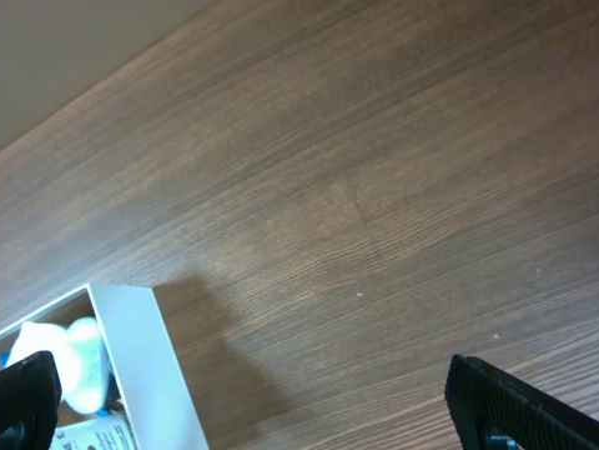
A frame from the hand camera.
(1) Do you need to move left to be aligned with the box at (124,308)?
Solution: yes
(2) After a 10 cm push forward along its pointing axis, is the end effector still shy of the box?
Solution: yes
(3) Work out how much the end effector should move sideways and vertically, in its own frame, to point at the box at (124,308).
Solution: 13.6 cm left, 16.6 cm down
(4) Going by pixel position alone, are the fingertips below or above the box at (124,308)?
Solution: below
